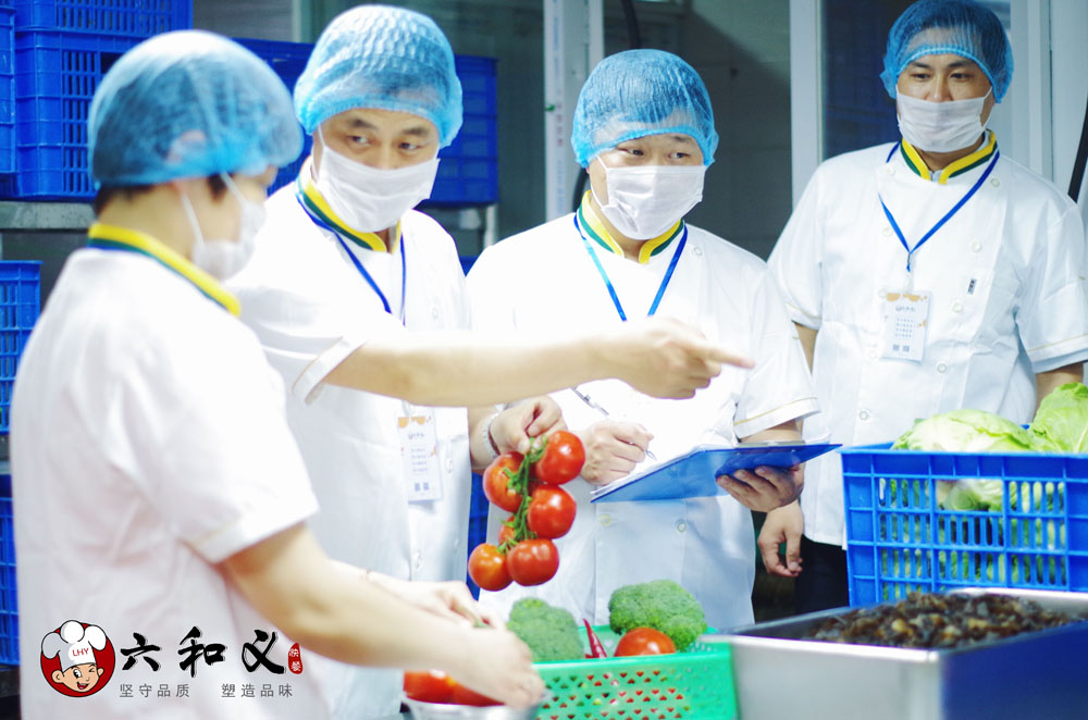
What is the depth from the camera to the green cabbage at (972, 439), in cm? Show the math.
Opposite edges: (893, 447), (1034, 447)
Actual size across the view ≈ 19.2 cm
Size in the image = 1034 − 893 = 141 px
Focal length ≈ 2250 px
Distance = focal length × actual size ÷ size in the image = 2250 × 19.2 ÷ 141 = 306.4 cm
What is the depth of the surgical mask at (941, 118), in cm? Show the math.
Opposite edges: (898, 121), (985, 127)
Actual size across the view ≈ 14.1 cm
Size in the image = √((985 − 898)² + (127 − 121)²) = 87 px
Distance = focal length × actual size ÷ size in the image = 2250 × 14.1 ÷ 87 = 364.7 cm
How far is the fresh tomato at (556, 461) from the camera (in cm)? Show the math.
Opposite edges: (572, 433), (548, 485)
Actual size across the view ≈ 6.6 cm
Size in the image = √((572 − 548)² + (485 − 433)²) = 57 px
Distance = focal length × actual size ÷ size in the image = 2250 × 6.6 ÷ 57 = 260.5 cm
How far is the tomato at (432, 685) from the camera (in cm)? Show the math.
Opposite edges: (402, 684), (453, 690)
Actual size across the view ≈ 5.4 cm
Size in the image = √((453 − 402)² + (690 − 684)²) = 51 px
Distance = focal length × actual size ÷ size in the image = 2250 × 5.4 ÷ 51 = 238.2 cm
